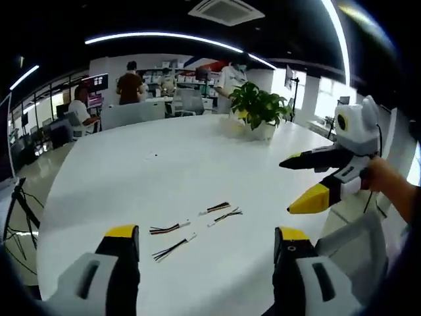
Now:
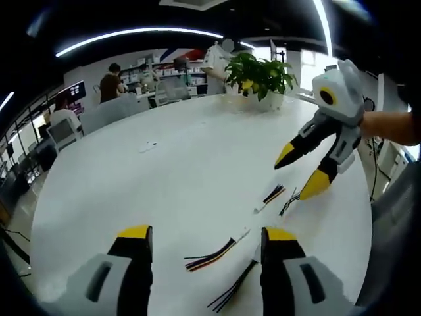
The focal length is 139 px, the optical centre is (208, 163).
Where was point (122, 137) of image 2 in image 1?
[133, 142]
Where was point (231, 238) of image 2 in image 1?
[177, 224]
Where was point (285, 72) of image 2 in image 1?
[284, 105]
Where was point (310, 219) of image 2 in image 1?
[237, 230]
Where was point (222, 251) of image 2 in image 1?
[170, 229]
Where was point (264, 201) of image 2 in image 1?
[207, 209]
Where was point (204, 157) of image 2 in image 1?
[184, 172]
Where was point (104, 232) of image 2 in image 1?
[109, 205]
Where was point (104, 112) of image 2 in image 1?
[121, 113]
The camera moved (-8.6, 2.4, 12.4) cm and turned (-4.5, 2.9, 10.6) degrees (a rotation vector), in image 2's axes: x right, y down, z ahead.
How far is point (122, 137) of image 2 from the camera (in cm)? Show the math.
Match in image 1: (133, 142)
Lens distortion: too large to triangulate
Depth ≈ 46.7 cm
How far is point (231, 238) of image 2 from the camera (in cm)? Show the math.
Match in image 1: (177, 224)
Lens distortion: too large to triangulate
Depth ≈ 15.8 cm
